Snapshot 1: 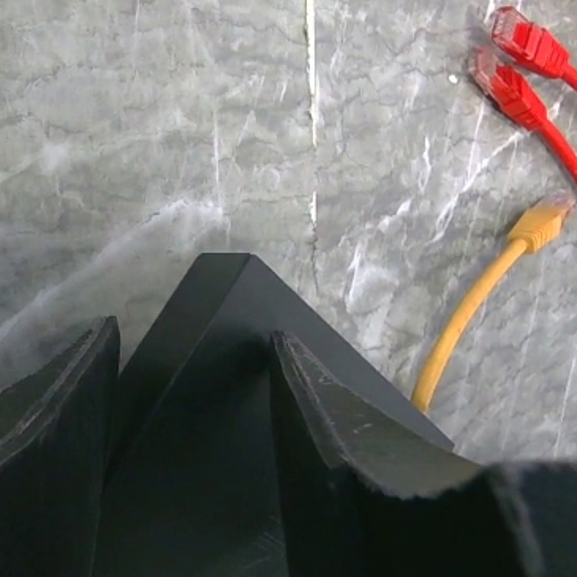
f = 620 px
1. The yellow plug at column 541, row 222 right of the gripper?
Yes.
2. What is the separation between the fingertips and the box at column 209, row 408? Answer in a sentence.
I'd put it at 0.7 inches.
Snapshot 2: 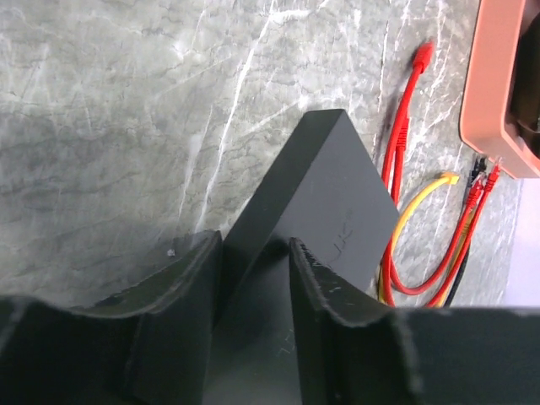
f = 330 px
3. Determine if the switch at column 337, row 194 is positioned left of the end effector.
No.
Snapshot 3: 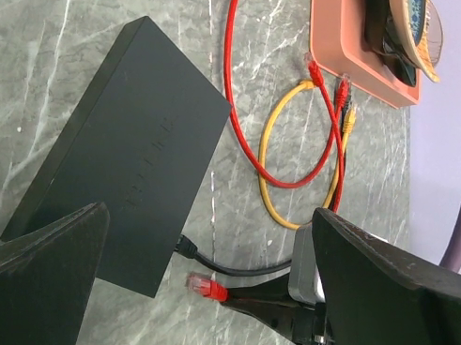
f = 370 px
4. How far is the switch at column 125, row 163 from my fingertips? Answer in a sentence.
The switch at column 125, row 163 is 3.7 inches away.
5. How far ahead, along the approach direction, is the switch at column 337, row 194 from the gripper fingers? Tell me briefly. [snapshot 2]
The switch at column 337, row 194: 1.2 inches.
